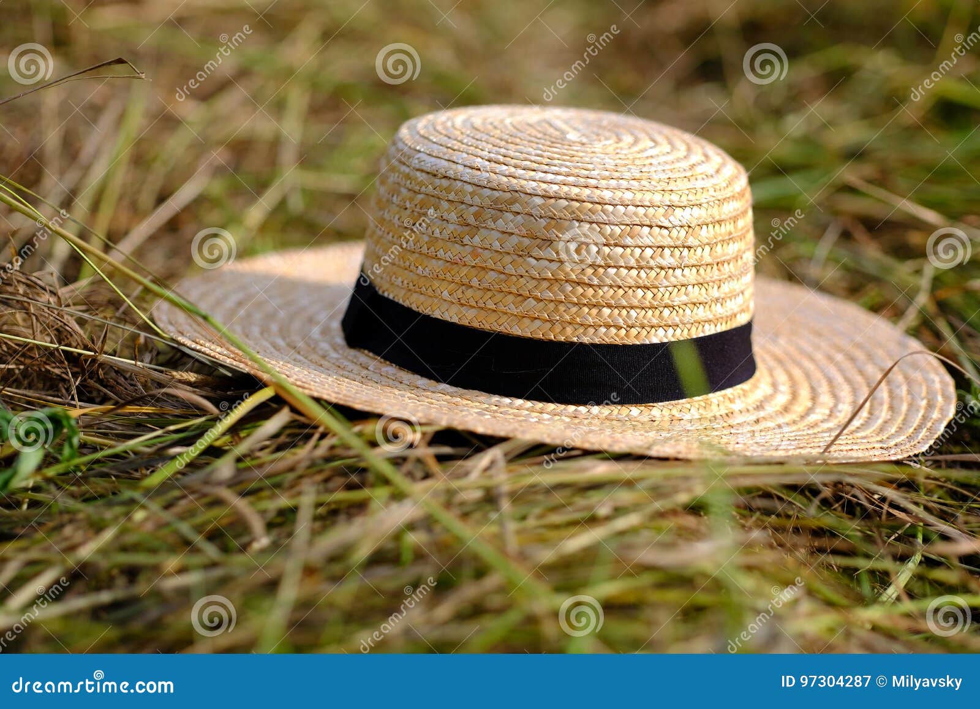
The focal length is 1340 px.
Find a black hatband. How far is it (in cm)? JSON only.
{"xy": [545, 359], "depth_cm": 57.0}
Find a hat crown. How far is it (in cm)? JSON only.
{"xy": [563, 227], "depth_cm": 55.4}
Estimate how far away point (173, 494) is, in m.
0.518
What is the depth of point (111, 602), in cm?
48.7
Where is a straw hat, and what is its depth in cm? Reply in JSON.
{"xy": [573, 300], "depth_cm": 56.2}
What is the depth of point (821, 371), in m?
0.673
